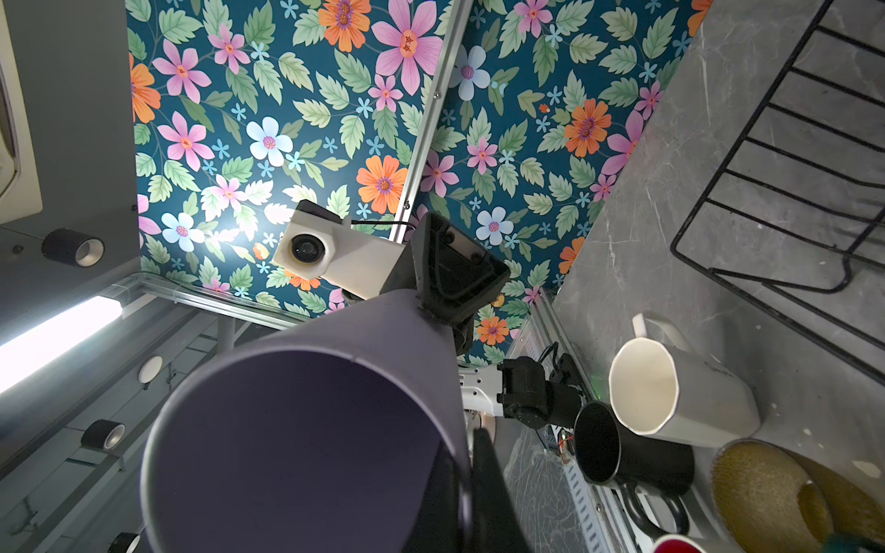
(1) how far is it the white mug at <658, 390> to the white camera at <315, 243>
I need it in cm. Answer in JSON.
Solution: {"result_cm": 34.6}
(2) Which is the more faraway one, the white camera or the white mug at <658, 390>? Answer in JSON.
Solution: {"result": "white mug"}
